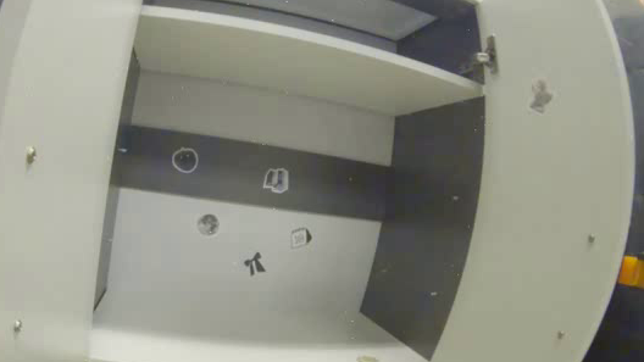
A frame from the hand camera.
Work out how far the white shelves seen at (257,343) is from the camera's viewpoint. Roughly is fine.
That's 52 centimetres.

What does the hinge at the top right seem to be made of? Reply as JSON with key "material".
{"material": "metal"}

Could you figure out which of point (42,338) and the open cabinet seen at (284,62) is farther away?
The open cabinet seen at (284,62) is more distant.

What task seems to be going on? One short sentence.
The camera seems to be looking into an open, mostly empty cabinet, perhaps to put something in it or close it.

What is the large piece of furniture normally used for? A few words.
Storing things

